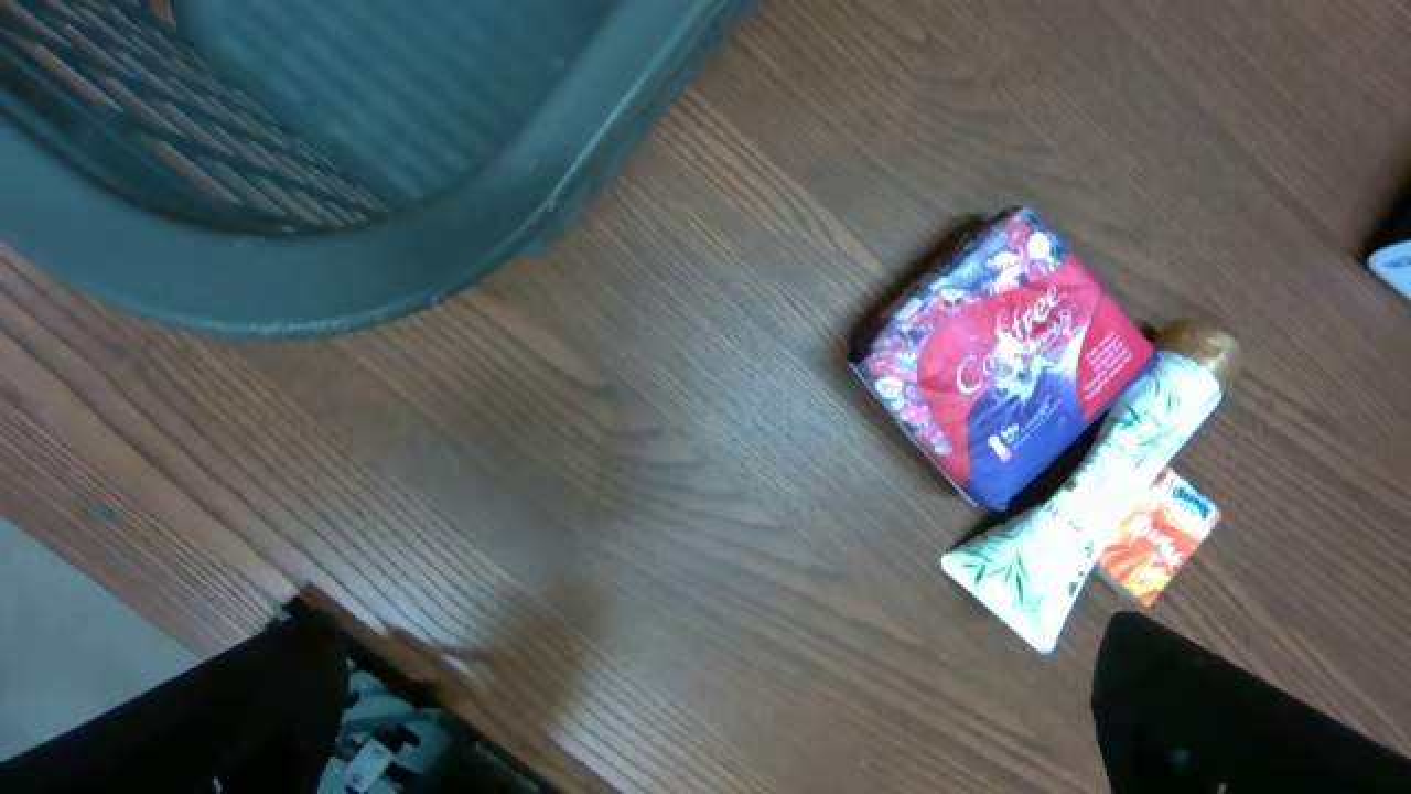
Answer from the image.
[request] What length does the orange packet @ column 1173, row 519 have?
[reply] Roughly 7.3 centimetres at its longest.
